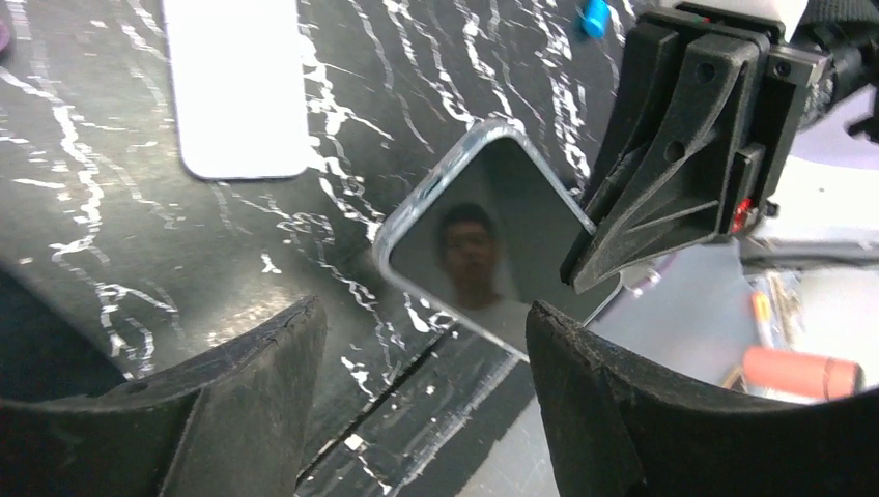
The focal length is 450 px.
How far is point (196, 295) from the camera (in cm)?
27.6
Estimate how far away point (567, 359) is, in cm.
10.5
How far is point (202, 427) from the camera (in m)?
0.070
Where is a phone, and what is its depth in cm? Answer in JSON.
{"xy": [474, 240], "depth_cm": 18.4}
